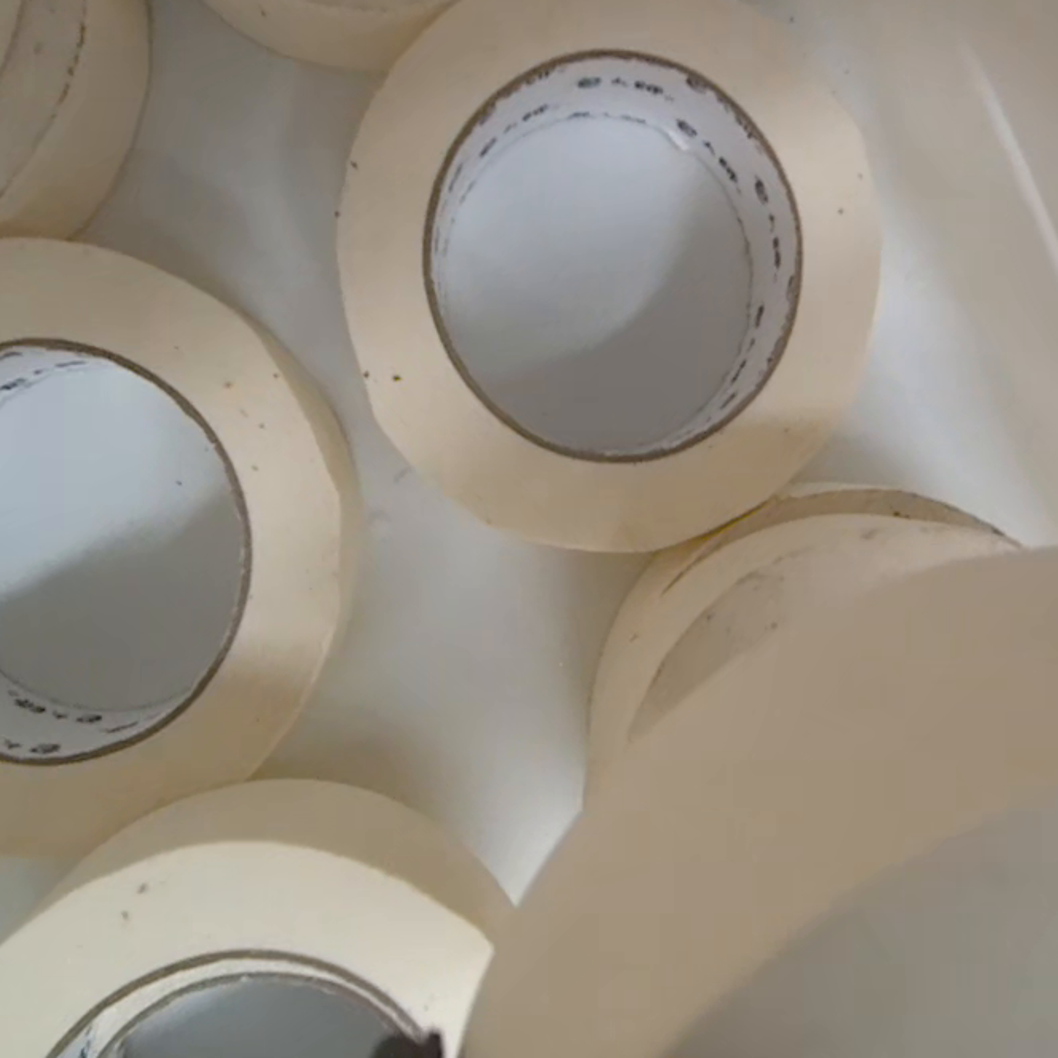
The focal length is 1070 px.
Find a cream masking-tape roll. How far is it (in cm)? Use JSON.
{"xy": [604, 230], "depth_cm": 25.7}
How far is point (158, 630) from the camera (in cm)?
24.9
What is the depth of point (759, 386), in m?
0.229
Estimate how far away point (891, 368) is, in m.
0.263
